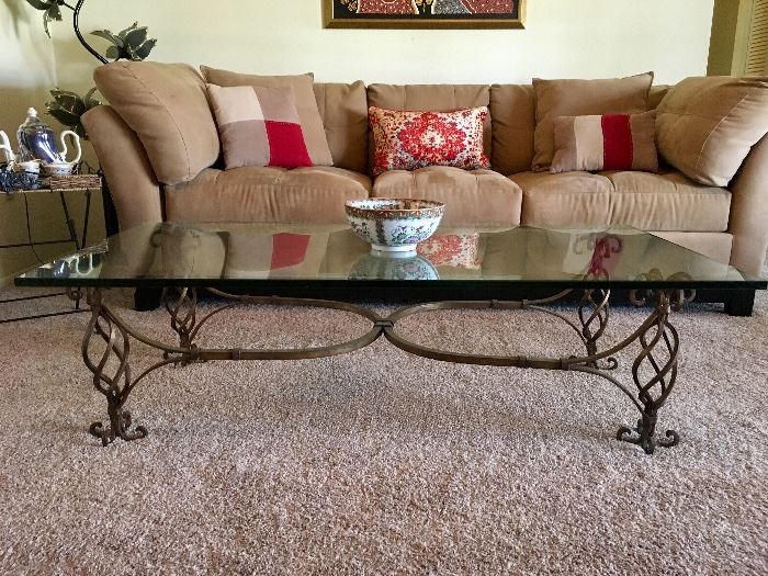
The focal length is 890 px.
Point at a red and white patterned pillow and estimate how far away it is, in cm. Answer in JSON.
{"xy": [427, 139], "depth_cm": 359.3}
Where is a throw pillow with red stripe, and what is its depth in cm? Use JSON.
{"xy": [606, 143], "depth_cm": 349.3}
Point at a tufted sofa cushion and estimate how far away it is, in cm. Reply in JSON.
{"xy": [623, 202], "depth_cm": 320.4}
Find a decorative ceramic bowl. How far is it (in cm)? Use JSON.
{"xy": [394, 222], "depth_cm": 241.0}
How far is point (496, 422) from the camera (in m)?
2.438
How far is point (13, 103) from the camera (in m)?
3.654
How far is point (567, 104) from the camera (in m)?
3.675
